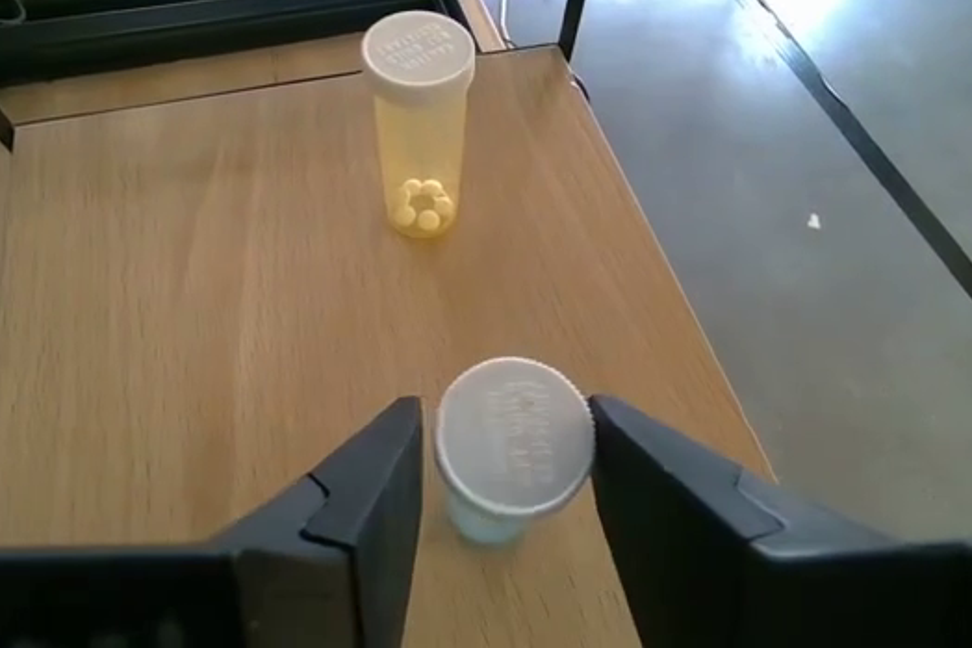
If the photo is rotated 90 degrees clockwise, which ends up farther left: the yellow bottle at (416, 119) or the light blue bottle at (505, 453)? The light blue bottle
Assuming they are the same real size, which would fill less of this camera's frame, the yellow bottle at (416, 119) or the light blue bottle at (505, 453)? The yellow bottle
